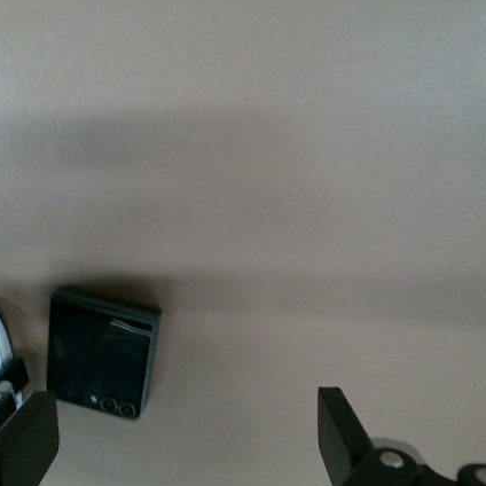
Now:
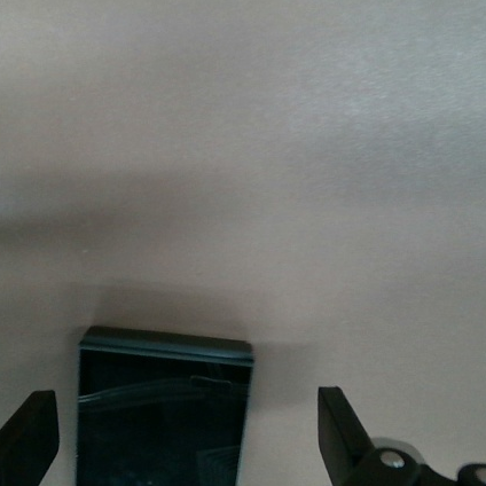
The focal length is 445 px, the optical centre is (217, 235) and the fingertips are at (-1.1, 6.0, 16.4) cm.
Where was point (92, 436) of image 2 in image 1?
[55, 352]
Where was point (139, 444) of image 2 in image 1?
[84, 361]
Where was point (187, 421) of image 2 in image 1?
[113, 352]
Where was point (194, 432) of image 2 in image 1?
[117, 359]
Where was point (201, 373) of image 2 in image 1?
[124, 324]
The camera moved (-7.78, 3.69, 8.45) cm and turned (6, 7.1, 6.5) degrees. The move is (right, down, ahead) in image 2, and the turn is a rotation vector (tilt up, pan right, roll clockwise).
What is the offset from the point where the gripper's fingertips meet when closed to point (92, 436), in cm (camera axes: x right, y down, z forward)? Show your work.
In image 1: (55, 352)
Lens distortion: small
Without the rotation = (55, 352) rotated by (-6, -7.1, -6.5) degrees = (1, 434)
Shift in x = 1 − 92 = -91 px
Pixels from centre = 1 − 217 = -216 px
Depth = (focal length × move right − pixels from centre × move ahead) / shift = (445 × (-7.78) − (-216) × 8.45) / (-91) = (-3462.1 − (-1825.2)) / (-91) = -1636.9 / (-91) = 18.0 cm
Right of the camera = (x − centre x) × depth / focal length = (92 − 217) × 18.0 / 445 = -5.1 cm
Down from the camera = (y − centre y) × depth / focal length = (436 − 235) × 18.0 / 445 = 8.1 cm
From the fingertips = (right, down, depth) − fingertips = (-5.1, 8.1, 18.0) − (-1.1, 6.0, 16.4) = (-4.0, 2.1, 1.6) cm
Between the fingers? no
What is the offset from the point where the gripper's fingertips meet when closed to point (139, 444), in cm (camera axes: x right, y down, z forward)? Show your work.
In image 1: (84, 361)
Lens distortion: small
Without the rotation = (84, 361) rotated by (-6, -7.1, -6.5) degrees = (34, 439)
Shift in x = 34 − 139 = -105 px
Pixels from centre = 34 − 217 = -183 px
Depth = (focal length × move right − pixels from centre × move ahead) / shift = (445 × (-7.78) − (-183) × 8.45) / (-105) = (-3462.1 − (-1546.35)) / (-105) = -1915.75 / (-105) = 18.2 cm
Right of the camera = (x − centre x) × depth / focal length = (139 − 217) × 18.2 / 445 = -3.2 cm
Down from the camera = (y − centre y) × depth / focal length = (444 − 235) × 18.2 / 445 = 8.5 cm
From the fingertips = (right, down, depth) − fingertips = (-3.2, 8.5, 18.2) − (-1.1, 6.0, 16.4) = (-2.1, 2.5, 1.8) cm
Between the fingers? no
